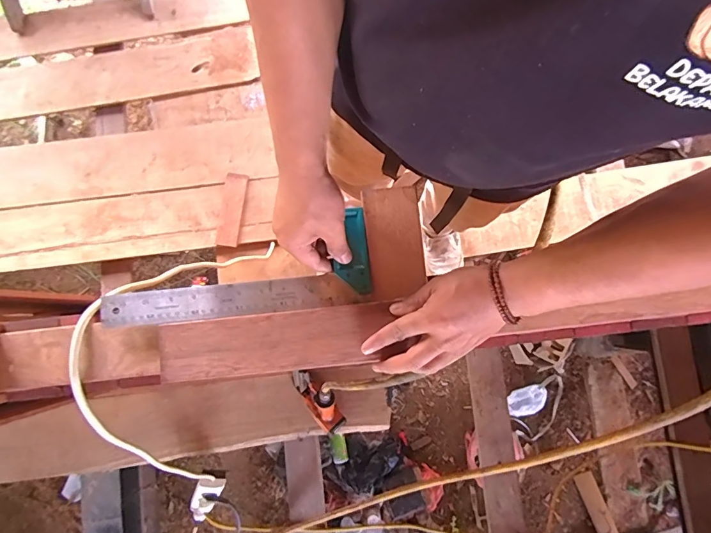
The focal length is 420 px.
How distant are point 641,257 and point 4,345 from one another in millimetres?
648

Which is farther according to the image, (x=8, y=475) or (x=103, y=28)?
(x=103, y=28)

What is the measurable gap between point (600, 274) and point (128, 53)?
146.1cm

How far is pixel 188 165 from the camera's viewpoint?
1.269 m

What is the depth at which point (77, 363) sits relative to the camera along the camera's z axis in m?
0.475

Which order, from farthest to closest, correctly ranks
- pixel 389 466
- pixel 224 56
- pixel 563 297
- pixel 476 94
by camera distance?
pixel 389 466 > pixel 224 56 > pixel 563 297 > pixel 476 94

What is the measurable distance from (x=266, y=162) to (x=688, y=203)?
110.4cm

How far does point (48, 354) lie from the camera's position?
48.4cm

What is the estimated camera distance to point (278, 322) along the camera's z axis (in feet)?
1.544

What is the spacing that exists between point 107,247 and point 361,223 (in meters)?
1.040

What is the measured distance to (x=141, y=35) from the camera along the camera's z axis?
1.325 m

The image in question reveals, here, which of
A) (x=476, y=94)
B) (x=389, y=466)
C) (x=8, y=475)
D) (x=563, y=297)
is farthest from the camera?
(x=389, y=466)

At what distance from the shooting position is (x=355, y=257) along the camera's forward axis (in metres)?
0.485

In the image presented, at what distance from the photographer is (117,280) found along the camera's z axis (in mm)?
1243

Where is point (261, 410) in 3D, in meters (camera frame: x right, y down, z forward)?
(-0.241, 0.371, 1.092)

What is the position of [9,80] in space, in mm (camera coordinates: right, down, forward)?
(-1062, -571, 1304)

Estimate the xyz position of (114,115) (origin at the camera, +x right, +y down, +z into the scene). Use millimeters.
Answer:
(-733, -461, 1293)

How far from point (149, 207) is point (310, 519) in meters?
0.954

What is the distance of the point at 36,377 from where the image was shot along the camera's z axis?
48.0 cm

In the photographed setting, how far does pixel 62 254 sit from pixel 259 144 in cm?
65.4

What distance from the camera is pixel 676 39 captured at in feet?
0.533

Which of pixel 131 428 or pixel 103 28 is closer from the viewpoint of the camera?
pixel 131 428

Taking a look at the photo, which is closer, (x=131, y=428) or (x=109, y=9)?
(x=131, y=428)
